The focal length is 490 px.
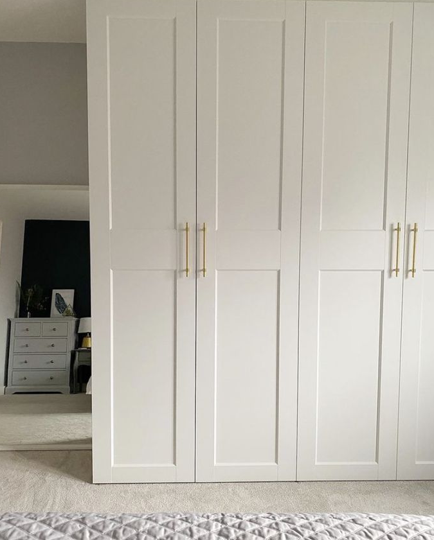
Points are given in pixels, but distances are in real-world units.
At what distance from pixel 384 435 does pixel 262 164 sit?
4.98 ft

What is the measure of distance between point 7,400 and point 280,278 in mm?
1813

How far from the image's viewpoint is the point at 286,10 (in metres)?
2.32

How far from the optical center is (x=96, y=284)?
239cm

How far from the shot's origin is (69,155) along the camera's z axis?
2.99 meters

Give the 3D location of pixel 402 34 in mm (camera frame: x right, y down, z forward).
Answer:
(898, -1141, 2358)

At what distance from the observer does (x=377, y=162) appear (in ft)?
7.92

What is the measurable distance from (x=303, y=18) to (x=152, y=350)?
69.9 inches

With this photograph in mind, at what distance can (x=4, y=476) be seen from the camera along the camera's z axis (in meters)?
2.59

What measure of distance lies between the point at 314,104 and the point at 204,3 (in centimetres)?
71

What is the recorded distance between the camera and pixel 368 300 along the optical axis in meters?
2.47

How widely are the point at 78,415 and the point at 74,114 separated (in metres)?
1.83

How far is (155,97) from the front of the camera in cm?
234

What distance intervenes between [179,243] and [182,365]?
0.61 metres

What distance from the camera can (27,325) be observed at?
2954mm

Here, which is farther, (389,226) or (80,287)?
(80,287)

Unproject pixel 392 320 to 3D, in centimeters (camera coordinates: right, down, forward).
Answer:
(89, 26, 248)

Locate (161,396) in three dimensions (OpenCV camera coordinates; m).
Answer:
(-0.28, 0.63, 2.46)

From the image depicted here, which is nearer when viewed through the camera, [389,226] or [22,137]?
[389,226]

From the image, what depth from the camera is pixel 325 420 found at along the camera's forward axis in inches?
99.2
